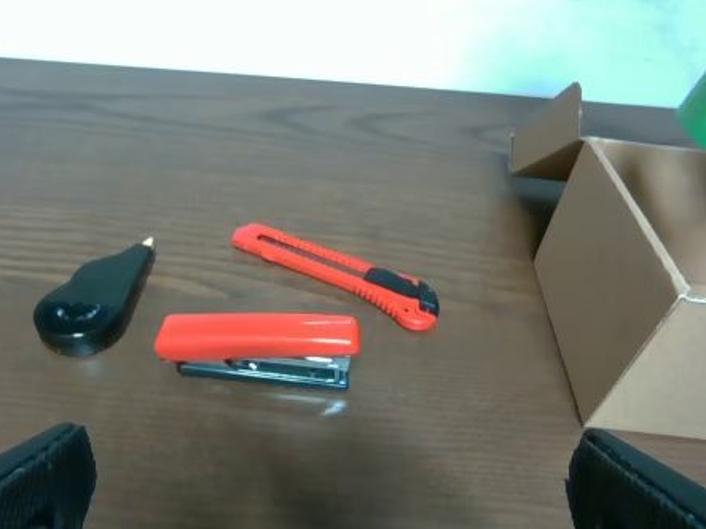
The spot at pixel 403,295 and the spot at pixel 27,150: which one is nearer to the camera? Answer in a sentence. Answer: Of the two, the spot at pixel 403,295 and the spot at pixel 27,150, the one nearest the camera is the spot at pixel 403,295.
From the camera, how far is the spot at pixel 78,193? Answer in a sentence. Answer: Measured from the camera, the spot at pixel 78,193 is 385 mm away.
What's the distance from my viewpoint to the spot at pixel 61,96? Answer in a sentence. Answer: The spot at pixel 61,96 appears at a camera distance of 500 mm.
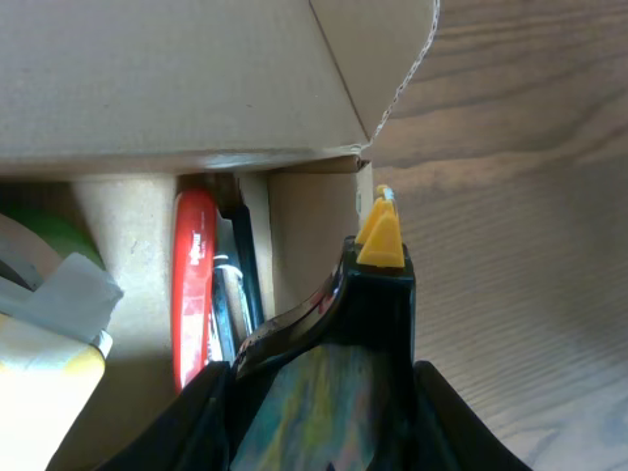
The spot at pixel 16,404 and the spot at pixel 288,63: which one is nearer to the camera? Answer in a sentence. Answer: Of the two, the spot at pixel 16,404 and the spot at pixel 288,63, the one nearest the camera is the spot at pixel 16,404.
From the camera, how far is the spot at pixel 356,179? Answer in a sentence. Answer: Measured from the camera, the spot at pixel 356,179 is 119 mm away.
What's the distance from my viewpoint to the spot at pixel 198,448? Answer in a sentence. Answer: The spot at pixel 198,448 appears at a camera distance of 67 mm.
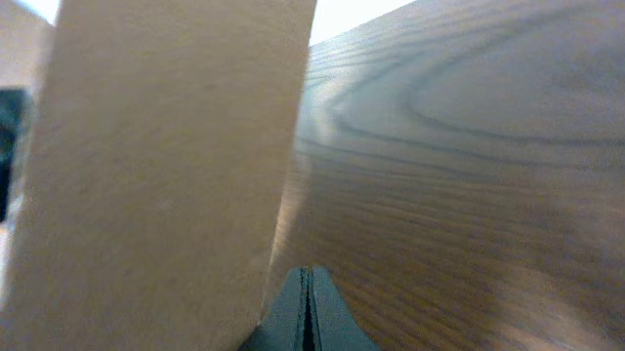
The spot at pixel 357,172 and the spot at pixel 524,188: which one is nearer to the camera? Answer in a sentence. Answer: Of the two, the spot at pixel 357,172 and the spot at pixel 524,188, the one nearest the camera is the spot at pixel 524,188.
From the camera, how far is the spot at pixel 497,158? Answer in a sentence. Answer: Measured from the camera, the spot at pixel 497,158 is 161 mm away.
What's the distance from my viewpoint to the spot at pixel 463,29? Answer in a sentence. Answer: The spot at pixel 463,29 appears at a camera distance of 213 mm.
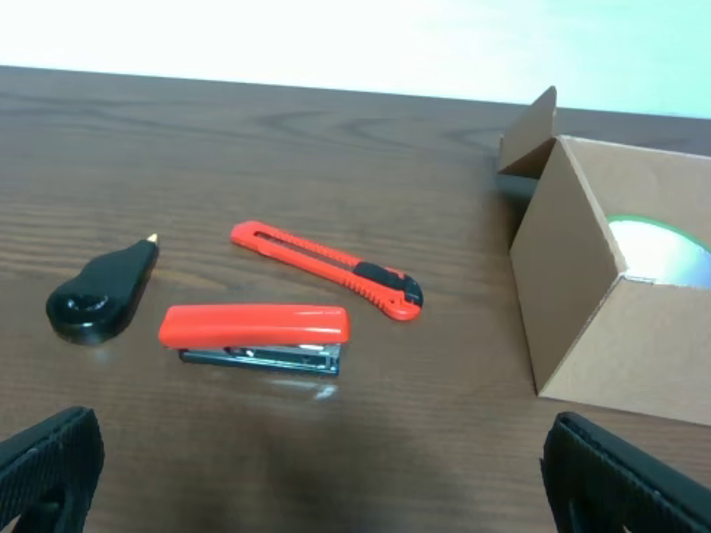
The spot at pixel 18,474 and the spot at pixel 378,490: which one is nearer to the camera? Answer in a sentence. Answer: Of the two, the spot at pixel 18,474 and the spot at pixel 378,490, the one nearest the camera is the spot at pixel 18,474.
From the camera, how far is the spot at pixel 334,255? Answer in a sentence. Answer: Measured from the camera, the spot at pixel 334,255 is 340 mm away.
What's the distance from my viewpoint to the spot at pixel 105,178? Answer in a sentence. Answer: The spot at pixel 105,178 appears at a camera distance of 396 mm.
